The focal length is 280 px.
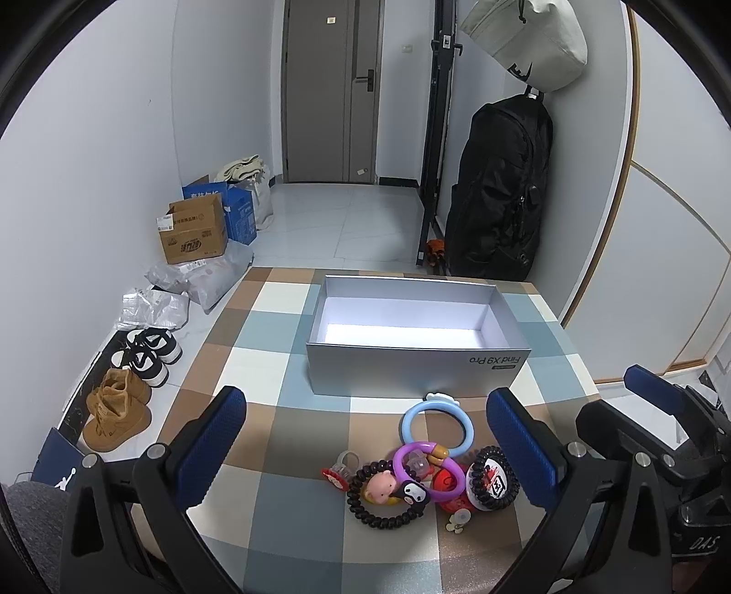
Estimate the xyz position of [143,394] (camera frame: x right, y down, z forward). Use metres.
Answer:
(-0.644, 0.240, 0.607)

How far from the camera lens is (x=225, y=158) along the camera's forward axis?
1391 mm

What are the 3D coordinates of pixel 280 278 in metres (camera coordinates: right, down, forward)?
(-0.118, -0.046, 0.381)

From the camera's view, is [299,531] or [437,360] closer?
[299,531]

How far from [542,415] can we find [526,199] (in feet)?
1.336

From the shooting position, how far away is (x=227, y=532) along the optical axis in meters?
0.133

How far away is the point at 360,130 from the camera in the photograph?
2.069m

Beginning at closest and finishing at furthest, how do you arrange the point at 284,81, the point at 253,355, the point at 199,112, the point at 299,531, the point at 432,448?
the point at 299,531 → the point at 432,448 → the point at 253,355 → the point at 199,112 → the point at 284,81

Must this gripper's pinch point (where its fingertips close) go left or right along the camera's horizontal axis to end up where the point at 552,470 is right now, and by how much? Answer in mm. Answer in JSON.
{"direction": "right", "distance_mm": 52}

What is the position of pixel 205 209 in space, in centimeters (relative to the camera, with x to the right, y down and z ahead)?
(-61.0, -39.3, 90.3)

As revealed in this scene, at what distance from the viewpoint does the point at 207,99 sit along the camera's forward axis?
1.013 m

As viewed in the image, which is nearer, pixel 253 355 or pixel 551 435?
pixel 551 435

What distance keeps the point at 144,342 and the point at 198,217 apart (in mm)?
509

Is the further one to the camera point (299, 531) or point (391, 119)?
point (391, 119)

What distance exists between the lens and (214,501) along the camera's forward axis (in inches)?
5.92

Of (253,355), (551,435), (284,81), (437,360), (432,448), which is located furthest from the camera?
(284,81)

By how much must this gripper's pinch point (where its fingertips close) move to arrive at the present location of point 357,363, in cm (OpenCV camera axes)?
(-0.6, 0.5, 8.1)

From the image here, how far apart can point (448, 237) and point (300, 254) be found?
812 millimetres

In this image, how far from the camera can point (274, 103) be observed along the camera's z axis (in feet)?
6.085

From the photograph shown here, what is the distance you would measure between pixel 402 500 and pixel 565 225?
528 millimetres

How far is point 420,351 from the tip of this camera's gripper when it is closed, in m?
0.082

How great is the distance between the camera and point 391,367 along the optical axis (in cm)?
21.3

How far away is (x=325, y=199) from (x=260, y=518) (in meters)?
2.099

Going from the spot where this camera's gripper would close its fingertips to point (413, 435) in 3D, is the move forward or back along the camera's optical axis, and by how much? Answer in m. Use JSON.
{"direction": "forward", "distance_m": 0.081}

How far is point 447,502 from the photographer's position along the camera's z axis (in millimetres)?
158

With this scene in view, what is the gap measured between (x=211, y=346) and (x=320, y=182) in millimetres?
2473

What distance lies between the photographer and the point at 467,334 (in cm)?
30.5
